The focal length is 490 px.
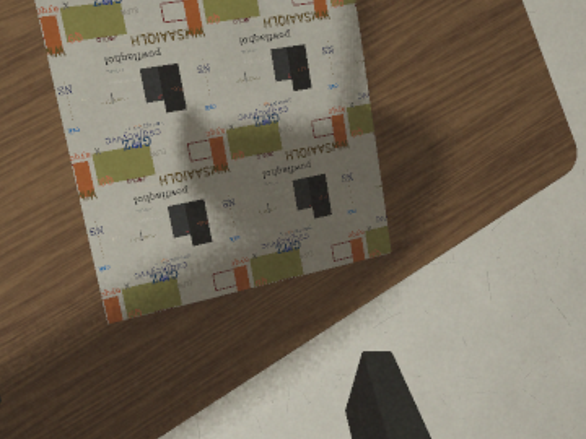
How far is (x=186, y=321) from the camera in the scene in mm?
323

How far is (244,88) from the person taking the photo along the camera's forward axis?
1.072 feet

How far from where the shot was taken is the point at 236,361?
339 millimetres

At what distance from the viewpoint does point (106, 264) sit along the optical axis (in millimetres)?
299

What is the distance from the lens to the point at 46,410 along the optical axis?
29.0 cm

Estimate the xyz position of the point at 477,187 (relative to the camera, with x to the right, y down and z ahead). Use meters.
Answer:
(0.136, -0.024, 0.405)

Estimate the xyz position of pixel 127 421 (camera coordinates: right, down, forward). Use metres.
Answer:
(-0.111, 0.136, 0.312)

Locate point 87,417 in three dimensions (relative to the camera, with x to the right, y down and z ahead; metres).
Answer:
(-0.135, 0.130, 0.301)

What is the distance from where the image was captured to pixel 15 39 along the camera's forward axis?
0.269m

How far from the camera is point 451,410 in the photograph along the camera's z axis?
1.355 feet

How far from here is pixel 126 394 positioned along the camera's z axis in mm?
310

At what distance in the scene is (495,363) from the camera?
42.6cm
